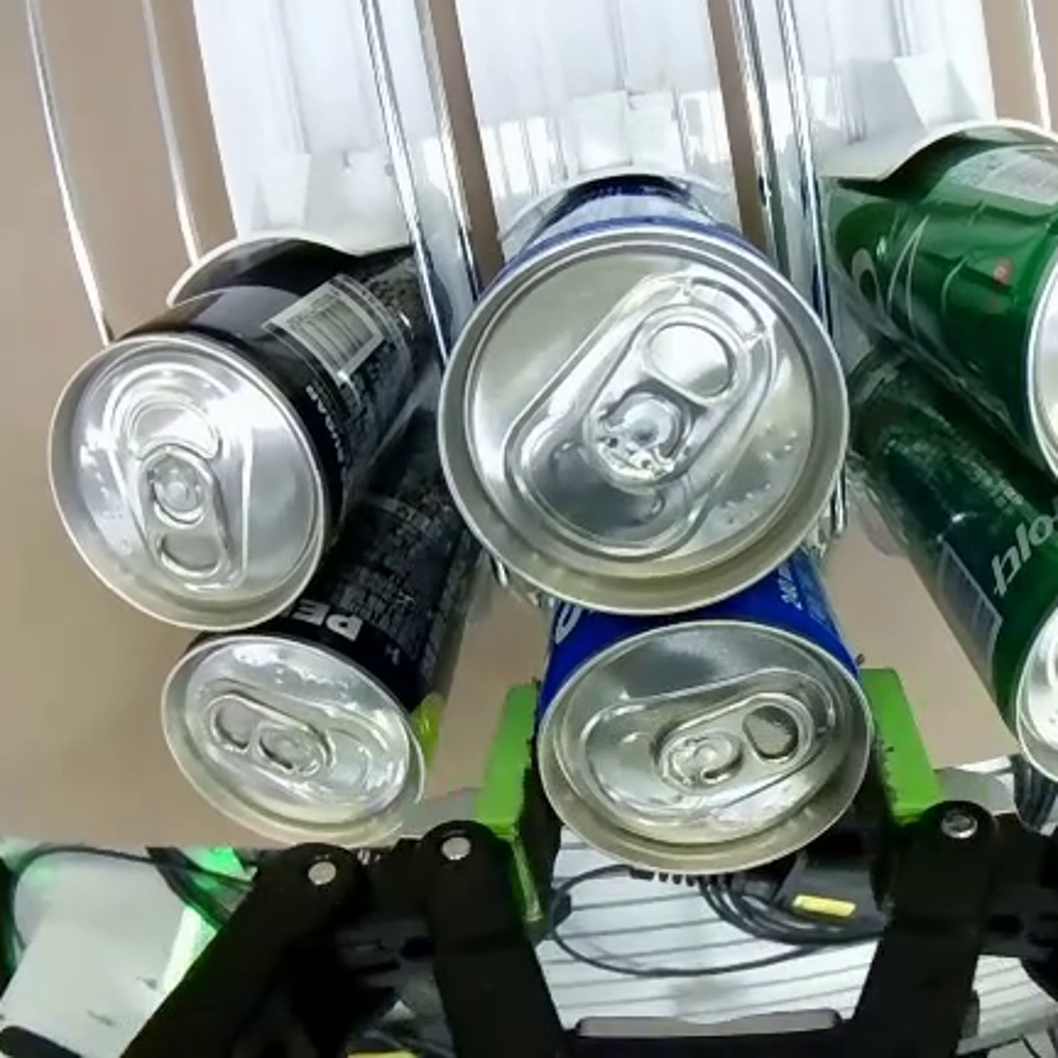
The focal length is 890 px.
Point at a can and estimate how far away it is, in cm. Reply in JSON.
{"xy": [706, 733], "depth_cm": 12.8}
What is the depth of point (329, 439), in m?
0.131
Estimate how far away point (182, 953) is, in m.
0.477
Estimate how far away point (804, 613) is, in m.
0.131
